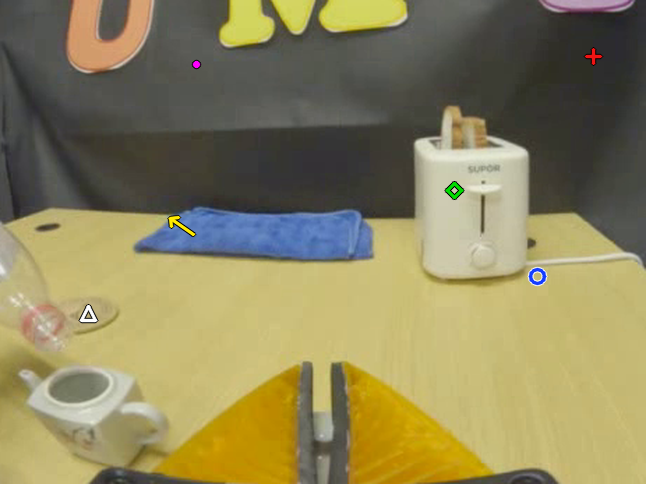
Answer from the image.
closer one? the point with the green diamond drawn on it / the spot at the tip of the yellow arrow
It's the point with the green diamond drawn on it.
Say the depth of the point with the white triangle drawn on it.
The camera is 17.6in from the point with the white triangle drawn on it.
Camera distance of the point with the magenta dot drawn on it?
It's roughly 30.6in from the lens.
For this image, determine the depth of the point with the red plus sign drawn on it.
The depth is 20.0in.
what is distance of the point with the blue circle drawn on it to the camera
It's roughly 18.9in from the lens.
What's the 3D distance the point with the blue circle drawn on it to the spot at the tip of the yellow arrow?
It's about 23.9in.
